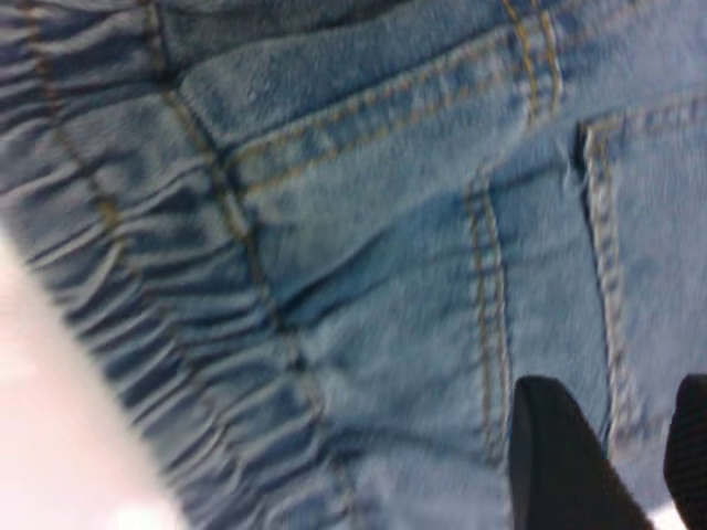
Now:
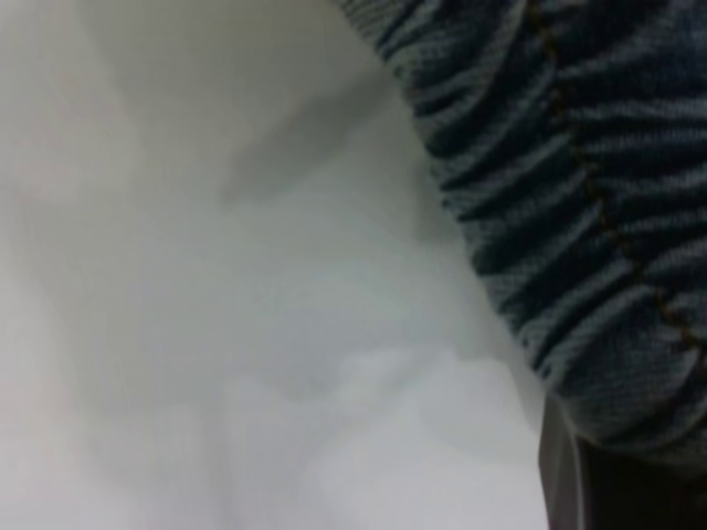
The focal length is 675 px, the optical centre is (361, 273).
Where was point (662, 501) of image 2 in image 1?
on the gripper
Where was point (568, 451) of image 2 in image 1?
on the gripper
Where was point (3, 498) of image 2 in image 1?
out of view
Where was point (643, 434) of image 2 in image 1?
on the gripper
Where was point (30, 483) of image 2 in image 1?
out of view
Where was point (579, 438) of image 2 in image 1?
on the gripper
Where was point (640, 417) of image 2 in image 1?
on the gripper
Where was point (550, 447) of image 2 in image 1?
on the gripper
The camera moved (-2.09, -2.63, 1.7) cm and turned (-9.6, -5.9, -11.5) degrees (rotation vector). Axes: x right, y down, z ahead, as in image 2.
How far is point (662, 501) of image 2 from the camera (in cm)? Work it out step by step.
In image 1: it moves with the camera, so can't triangulate
Depth by eye ~ 8.8 cm
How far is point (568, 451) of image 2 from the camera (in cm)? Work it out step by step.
In image 1: it moves with the camera, so can't triangulate
Depth by eye ~ 10.9 cm
